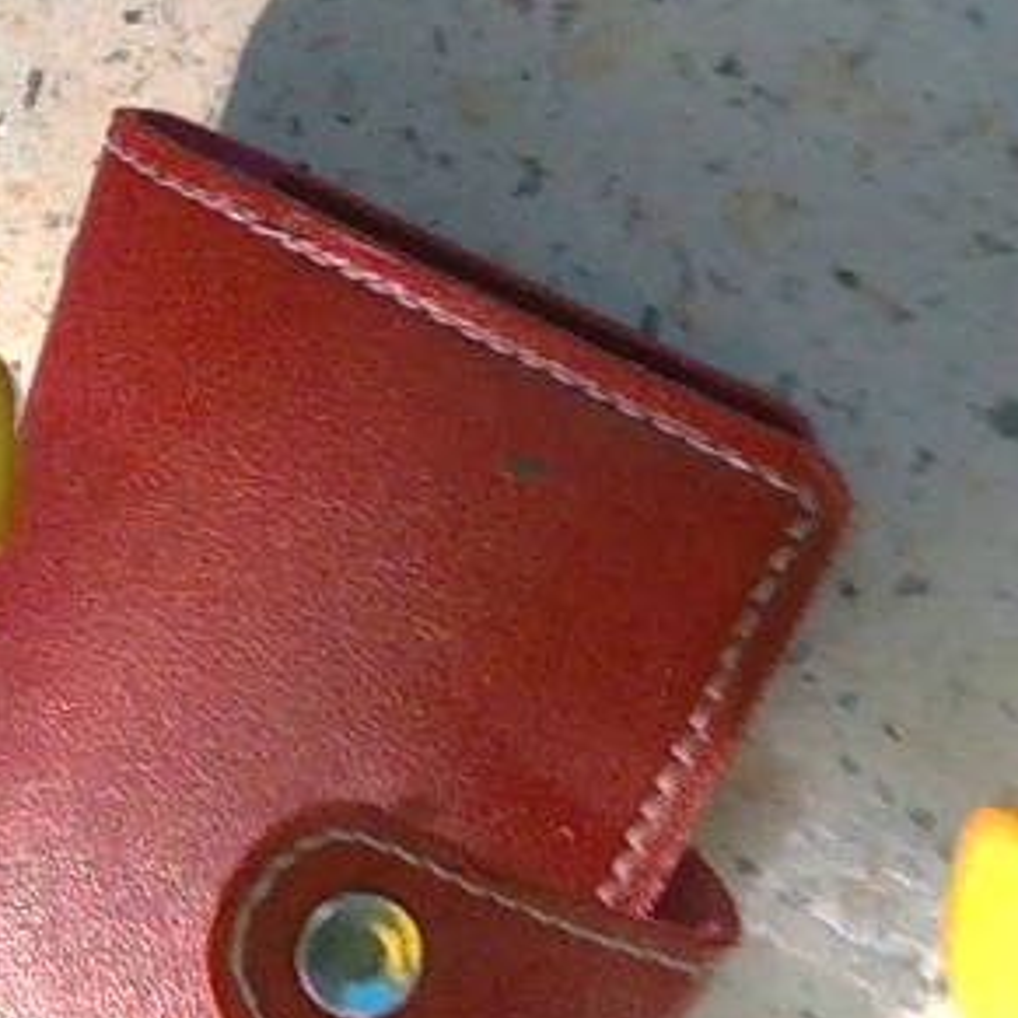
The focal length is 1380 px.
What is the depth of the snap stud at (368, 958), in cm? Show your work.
Real size ≈ 1.0 cm
Edge pixels: (295, 958), (421, 958)
Size in pixels = 421 - 295 = 126 px
Depth = focal length * real size / size in pixels = 1380 * 1.0 / 126 = 11.0 cm
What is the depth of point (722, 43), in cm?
11.7
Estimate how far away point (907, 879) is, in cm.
11.7
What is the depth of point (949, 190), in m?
0.110
